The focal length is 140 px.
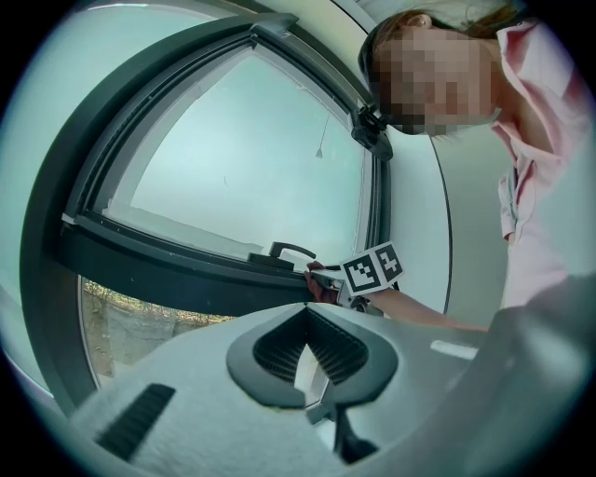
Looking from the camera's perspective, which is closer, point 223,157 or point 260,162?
point 223,157

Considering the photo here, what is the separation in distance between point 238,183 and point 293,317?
32.1 centimetres

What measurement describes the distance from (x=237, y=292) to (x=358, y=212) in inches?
22.70

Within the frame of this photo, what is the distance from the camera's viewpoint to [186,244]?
240 millimetres

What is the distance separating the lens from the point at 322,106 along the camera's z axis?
515 millimetres

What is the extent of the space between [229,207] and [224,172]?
0.277ft

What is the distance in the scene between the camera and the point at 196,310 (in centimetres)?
19.5

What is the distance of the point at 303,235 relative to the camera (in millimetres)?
423

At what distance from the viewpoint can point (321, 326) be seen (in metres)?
0.086

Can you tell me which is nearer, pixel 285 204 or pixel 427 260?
pixel 285 204

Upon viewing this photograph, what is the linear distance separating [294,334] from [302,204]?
0.375 meters

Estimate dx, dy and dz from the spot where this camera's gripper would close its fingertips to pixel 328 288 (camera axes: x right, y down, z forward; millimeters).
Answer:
(54, 66, 195)

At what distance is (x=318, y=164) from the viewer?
1.551ft

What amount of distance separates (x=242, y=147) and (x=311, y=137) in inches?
10.85

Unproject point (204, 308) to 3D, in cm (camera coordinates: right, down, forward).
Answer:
(-16.9, 12.8, 20.3)

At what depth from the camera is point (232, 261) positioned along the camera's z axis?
246 mm

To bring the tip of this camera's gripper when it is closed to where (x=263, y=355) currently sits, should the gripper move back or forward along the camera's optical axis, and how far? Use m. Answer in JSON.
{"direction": "back", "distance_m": 0.050}

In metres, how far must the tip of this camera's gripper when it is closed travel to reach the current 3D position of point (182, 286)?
0.218

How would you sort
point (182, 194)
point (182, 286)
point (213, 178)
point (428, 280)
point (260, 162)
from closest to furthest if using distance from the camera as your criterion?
point (182, 286) → point (182, 194) → point (213, 178) → point (260, 162) → point (428, 280)

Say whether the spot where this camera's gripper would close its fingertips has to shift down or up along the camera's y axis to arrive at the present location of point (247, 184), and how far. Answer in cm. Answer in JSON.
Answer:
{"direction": "up", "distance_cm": 17.9}

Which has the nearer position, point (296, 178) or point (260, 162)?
point (260, 162)

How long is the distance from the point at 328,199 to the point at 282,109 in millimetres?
362

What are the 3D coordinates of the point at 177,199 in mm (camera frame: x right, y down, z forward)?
(-255, -75, 231)

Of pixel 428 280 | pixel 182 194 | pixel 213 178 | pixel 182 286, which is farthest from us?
pixel 428 280

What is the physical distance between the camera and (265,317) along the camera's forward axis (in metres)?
0.085

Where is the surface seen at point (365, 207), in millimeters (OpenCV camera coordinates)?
(297, -132, 610)

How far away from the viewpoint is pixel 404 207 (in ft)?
1.814
